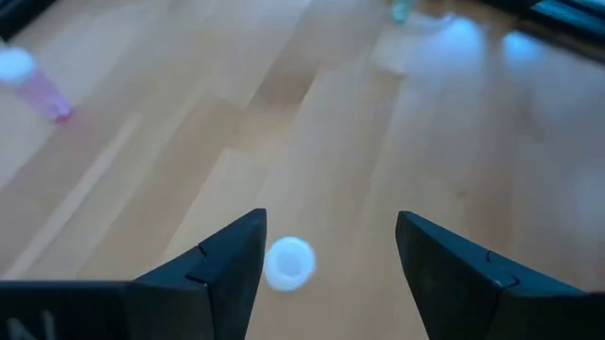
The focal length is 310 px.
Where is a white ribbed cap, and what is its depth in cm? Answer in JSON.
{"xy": [17, 62], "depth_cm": 22.6}
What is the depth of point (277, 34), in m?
0.35
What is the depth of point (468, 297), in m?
0.07
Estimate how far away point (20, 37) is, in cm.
30.7
